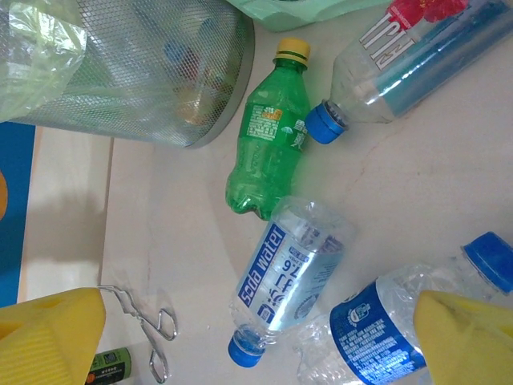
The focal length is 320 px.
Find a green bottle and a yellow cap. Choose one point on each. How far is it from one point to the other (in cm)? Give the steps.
Green bottle: at (273, 131), depth ≈ 26.4 cm
Yellow cap: at (292, 48), depth ≈ 27.3 cm
Offset across the image ≈ 7.6 cm
Depth offset = 27.3 − 26.4 = 0.9 cm
Distance = √(offset across the image² + depth offset²) = √(7.6² + 0.9²) = 7.7 cm
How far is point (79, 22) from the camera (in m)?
0.225
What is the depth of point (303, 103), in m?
0.276
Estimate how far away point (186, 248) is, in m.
0.431
